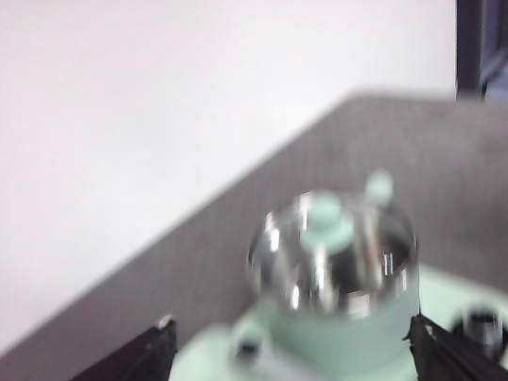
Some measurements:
If I'm looking through this camera, how far away is the steamer @ column 334, row 326? -> 0.348 meters
Left/right offset of the steamer @ column 334, row 326 with respect to the end effector? -> right by 0.032 meters
